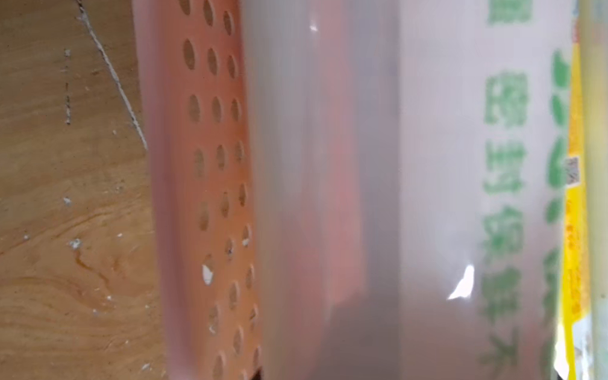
distance the point at (147,20) and the point at (173,166)
(Unit: millimeters) Roughly is fine. Say it as you would aloud.
Answer: Thirty-five millimetres
What is the Euclidean distance between the point at (34,197) and the point at (226,153)? (Unit: millimeters) Roughly is fine. Say it as you would aloud.
Answer: One hundred seventeen millimetres
Say which is more distant from the camera: the point at (173,166) or the point at (226,153).
Answer: The point at (226,153)
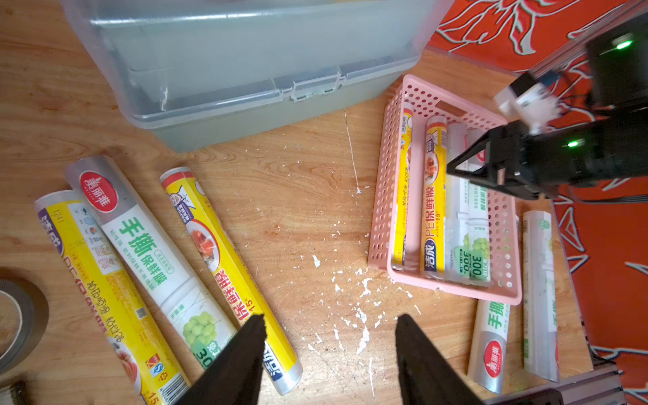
distance the point at (359,103) and the point at (153,270)
(Unit: millimeters) Roughly is fine. Say it as you would aloud.
Answer: Four hundred twenty-four millimetres
What is the Euclidean distance between the point at (561,305) and the point at (140,247)? (Unit: millimeters) Roughly is fine. Say it as you would aloud.
Answer: Eight hundred twelve millimetres
Say which is more distant from the camera: the point at (546,45) or the point at (140,247).
Answer: The point at (546,45)
